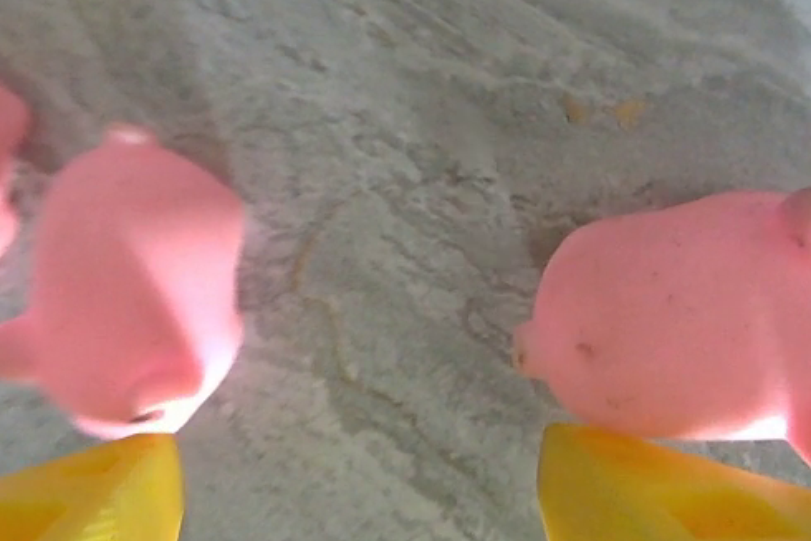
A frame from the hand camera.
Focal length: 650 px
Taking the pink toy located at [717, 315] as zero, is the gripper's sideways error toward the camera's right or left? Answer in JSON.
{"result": "left"}
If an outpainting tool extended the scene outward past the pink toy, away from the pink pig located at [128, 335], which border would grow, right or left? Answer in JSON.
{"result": "right"}
